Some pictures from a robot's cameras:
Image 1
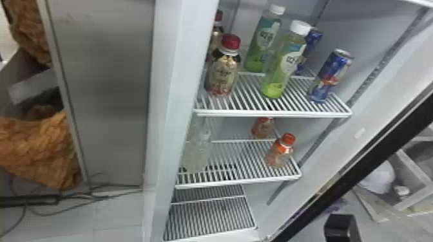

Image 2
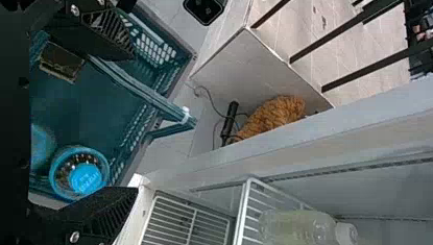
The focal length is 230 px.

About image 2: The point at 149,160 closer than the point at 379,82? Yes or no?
Yes.
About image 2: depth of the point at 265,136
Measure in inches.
14.4 in from the camera.
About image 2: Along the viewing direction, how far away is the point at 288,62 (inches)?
Estimated at 45.2 in.
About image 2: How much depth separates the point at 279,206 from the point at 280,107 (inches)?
by 30.9 in
